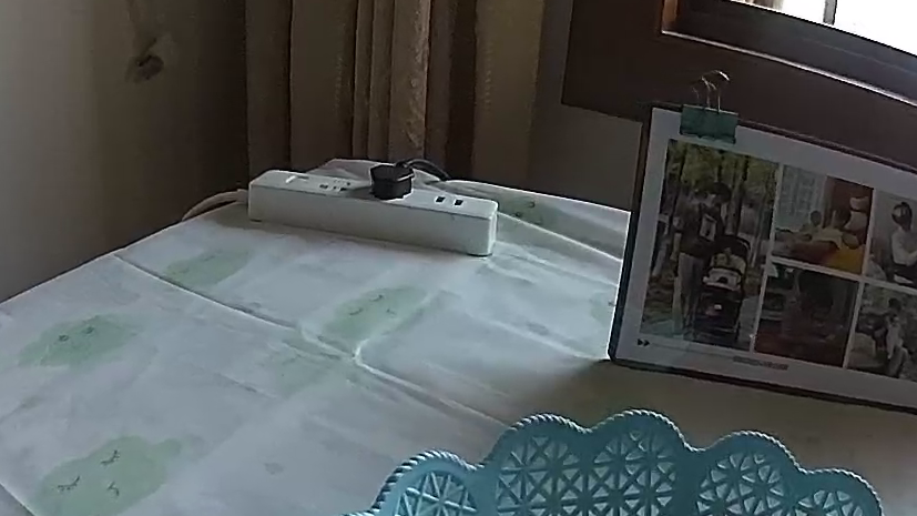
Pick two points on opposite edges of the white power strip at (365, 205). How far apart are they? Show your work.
True size ≈ 18.9 cm
Edge pixels: (249, 188), (496, 226)
Size in pixels = √((496 − 249)² + (226 − 188)²) = 250 px
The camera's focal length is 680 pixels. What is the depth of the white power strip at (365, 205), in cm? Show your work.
Depth = focal length × true size / size in pixels = 680 × 18.9 / 250 = 51.4 cm
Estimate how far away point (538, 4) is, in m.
0.709
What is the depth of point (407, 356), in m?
0.353
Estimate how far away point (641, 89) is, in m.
0.748
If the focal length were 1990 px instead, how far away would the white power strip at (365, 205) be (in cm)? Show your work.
Depth = focal length × true size / size in pixels = 1990 × 18.9 / 250 = 150.4 cm
